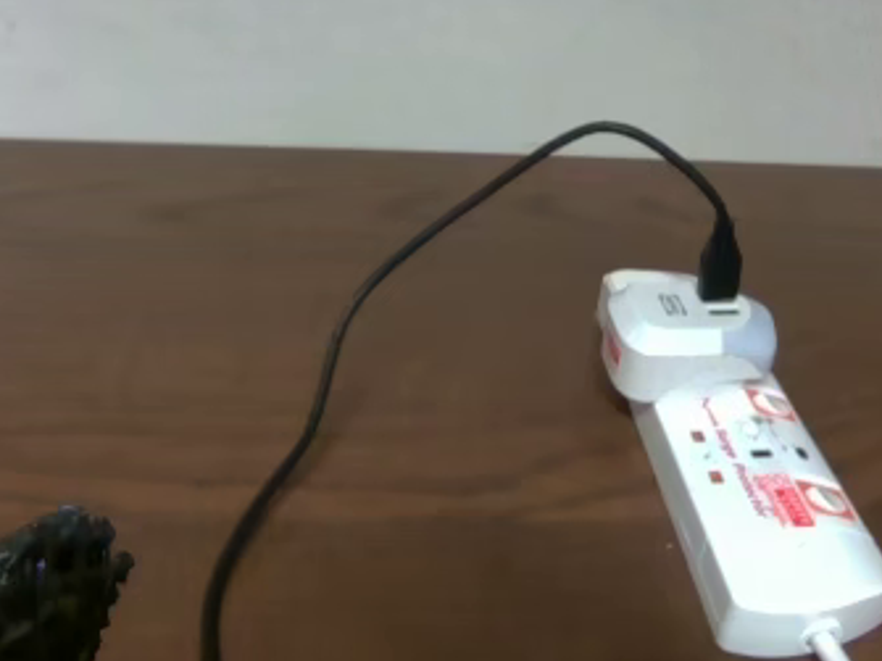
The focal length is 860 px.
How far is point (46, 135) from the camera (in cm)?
58.9
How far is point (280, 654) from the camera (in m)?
0.268
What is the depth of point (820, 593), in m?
0.274
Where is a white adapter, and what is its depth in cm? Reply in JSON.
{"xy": [793, 575], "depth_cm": 27.8}
